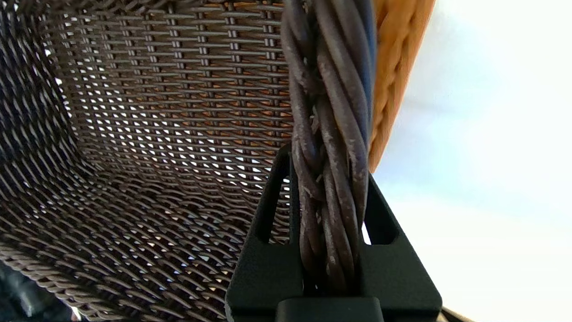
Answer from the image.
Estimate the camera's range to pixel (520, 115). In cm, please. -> The camera's distance to pixel (520, 115) comes out to 25.0 centimetres.
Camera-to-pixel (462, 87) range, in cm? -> Pixel (462, 87) is at a depth of 26.4 centimetres.
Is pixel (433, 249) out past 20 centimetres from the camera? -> yes
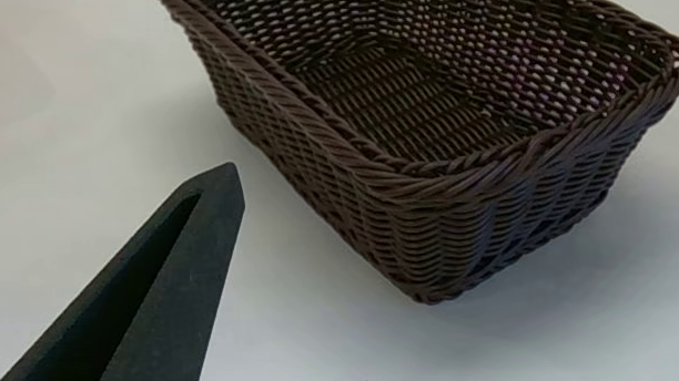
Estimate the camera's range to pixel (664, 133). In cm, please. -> The camera's distance to pixel (664, 133) comes out to 44.2 centimetres.
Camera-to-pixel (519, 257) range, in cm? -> Pixel (519, 257) is at a depth of 35.9 centimetres.
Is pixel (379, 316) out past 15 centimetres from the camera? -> yes
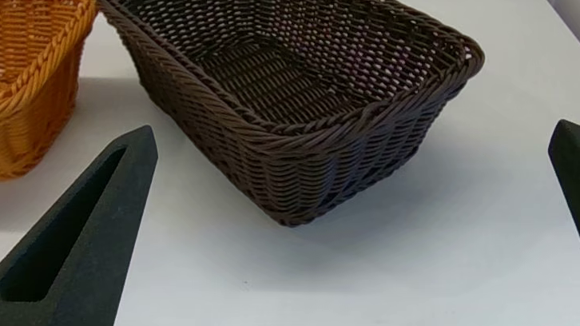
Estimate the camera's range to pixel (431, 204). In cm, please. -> The camera's distance to pixel (431, 204) comes out to 36.4 centimetres.
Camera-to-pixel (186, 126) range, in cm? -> Pixel (186, 126) is at a depth of 41.7 centimetres.
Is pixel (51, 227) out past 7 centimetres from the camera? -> yes
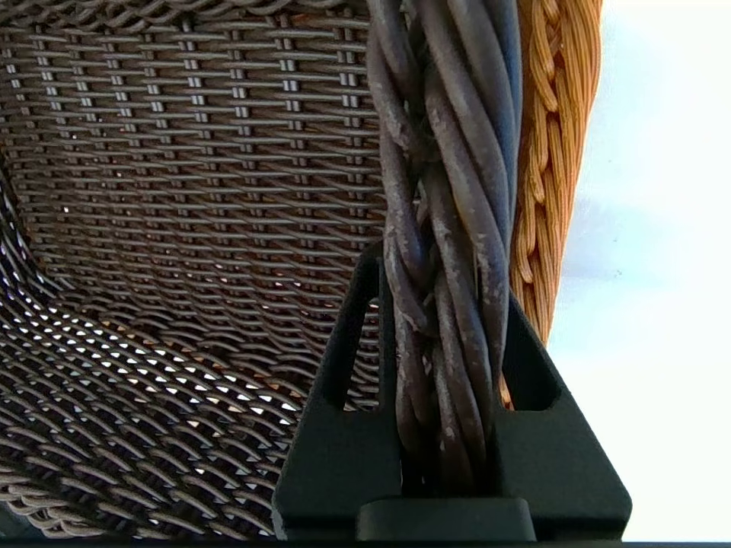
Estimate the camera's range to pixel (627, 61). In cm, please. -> The camera's distance to pixel (627, 61) comes out to 21.9 centimetres.
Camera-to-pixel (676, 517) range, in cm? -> Pixel (676, 517) is at a depth of 29.0 centimetres.
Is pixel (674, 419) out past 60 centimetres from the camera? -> no
